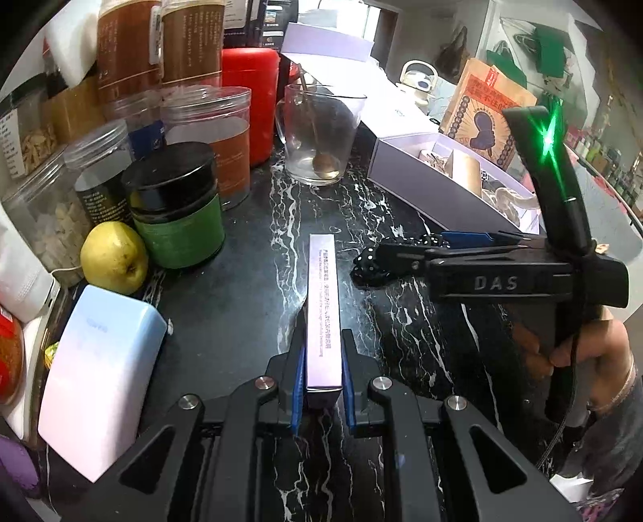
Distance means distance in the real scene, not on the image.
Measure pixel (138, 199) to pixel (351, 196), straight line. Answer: About 21.5 cm, straight-line.
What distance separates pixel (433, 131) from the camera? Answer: Estimated at 36.0 cm.
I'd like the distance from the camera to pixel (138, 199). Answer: 12.0 cm from the camera.
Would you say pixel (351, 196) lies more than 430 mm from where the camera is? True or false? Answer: False.
